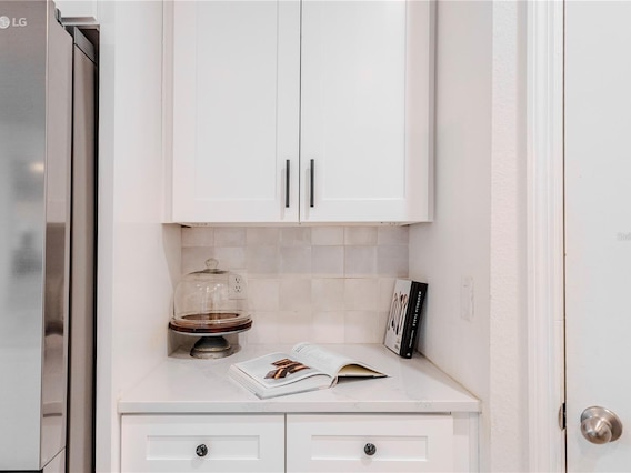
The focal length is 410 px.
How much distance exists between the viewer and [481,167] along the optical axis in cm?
105

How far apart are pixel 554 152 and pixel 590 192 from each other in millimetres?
117

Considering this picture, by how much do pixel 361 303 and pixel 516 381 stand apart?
2.45ft

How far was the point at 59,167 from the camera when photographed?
2.88 ft

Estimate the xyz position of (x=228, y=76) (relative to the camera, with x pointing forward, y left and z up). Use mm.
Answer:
(1372, 293, 539)

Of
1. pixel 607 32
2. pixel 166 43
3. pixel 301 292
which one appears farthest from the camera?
pixel 301 292

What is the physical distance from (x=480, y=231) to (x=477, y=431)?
51 centimetres

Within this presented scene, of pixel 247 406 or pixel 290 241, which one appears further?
pixel 290 241

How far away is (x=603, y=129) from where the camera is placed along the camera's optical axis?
0.93 meters

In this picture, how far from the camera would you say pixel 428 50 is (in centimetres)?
139

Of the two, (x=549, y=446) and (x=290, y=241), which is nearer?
(x=549, y=446)

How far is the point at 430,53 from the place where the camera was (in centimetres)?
139

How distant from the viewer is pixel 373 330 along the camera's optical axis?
1.69 meters

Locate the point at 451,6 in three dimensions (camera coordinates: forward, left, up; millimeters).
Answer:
(1277, -416, 706)

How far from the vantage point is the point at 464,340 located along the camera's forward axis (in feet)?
3.76

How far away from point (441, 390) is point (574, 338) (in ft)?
1.17

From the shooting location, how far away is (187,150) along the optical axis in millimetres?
1368

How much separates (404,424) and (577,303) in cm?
50

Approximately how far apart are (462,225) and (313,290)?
706mm

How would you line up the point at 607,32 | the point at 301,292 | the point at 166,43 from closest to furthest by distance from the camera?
the point at 607,32
the point at 166,43
the point at 301,292

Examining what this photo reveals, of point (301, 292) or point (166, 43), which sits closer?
point (166, 43)

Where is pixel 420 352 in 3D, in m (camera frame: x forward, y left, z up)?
(1.52, -0.38, -0.42)

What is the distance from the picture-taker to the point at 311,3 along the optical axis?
1.38 m
